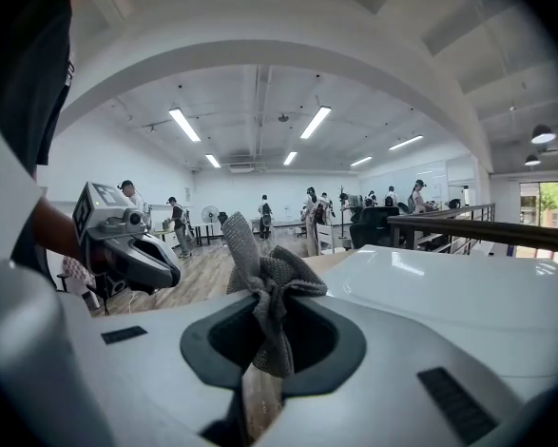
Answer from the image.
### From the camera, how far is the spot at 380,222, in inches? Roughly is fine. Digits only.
39

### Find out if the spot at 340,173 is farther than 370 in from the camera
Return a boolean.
False

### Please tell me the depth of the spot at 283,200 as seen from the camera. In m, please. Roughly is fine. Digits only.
5.86

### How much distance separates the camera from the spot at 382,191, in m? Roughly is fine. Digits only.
4.94

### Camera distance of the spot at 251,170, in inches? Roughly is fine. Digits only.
222

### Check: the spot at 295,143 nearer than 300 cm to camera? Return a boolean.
False

